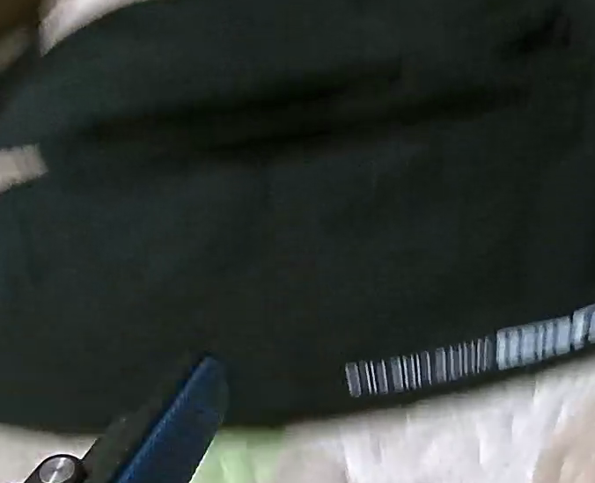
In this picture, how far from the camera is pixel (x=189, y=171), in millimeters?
around 278 millimeters
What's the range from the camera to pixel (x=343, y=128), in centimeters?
around 26.8 centimeters
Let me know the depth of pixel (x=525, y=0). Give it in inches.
around 11.5 inches
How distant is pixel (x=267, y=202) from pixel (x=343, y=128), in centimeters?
around 5.6 centimeters
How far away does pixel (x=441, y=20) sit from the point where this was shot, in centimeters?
around 30.1 centimeters
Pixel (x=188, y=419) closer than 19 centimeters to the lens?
yes
